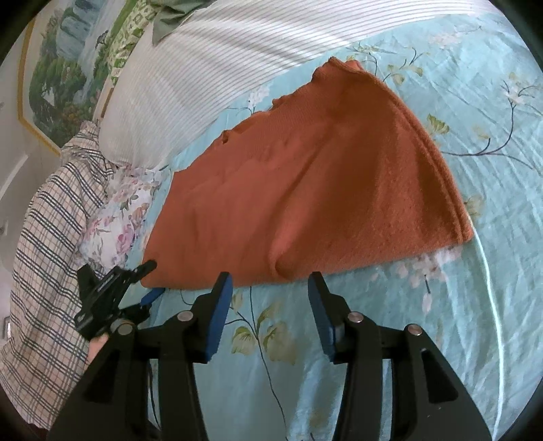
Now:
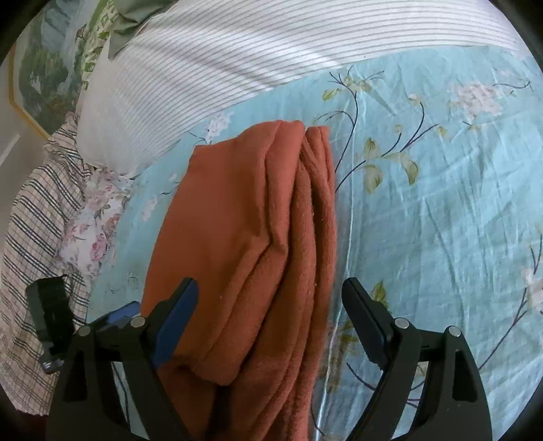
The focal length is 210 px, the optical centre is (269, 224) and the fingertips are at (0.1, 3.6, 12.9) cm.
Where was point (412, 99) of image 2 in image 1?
[406, 47]
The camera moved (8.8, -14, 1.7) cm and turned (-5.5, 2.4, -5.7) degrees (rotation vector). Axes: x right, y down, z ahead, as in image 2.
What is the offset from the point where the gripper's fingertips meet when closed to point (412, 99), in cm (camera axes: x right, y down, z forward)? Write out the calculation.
Same point in image 1: (406, 47)
Lens distortion: too large to triangulate
Depth by eye ≈ 14.2 cm
Right of the camera ≈ 14.1 cm
Down from the camera ≈ -12.2 cm
Offset = (right, down, depth) − fingertips = (14.1, -12.2, 14.2) − (0.1, 3.6, 12.9) = (14.0, -15.8, 1.3) cm
Between the fingers? no
